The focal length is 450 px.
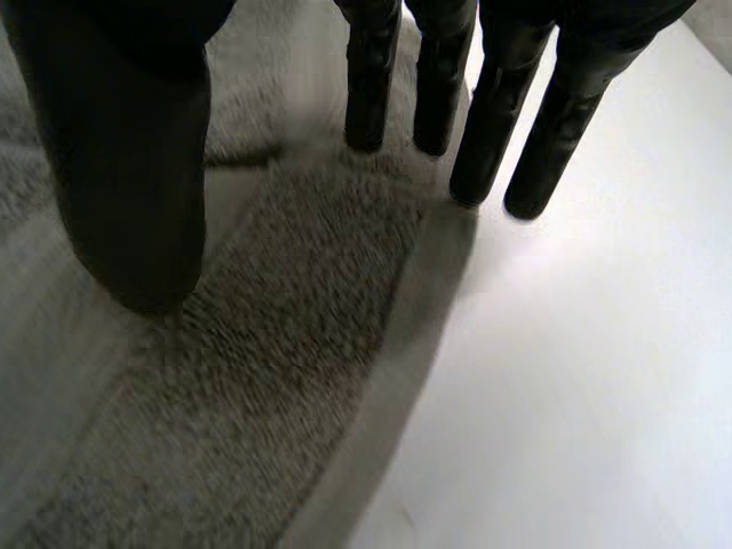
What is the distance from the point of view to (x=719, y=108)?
0.477 metres

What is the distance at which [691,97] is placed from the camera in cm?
45.8
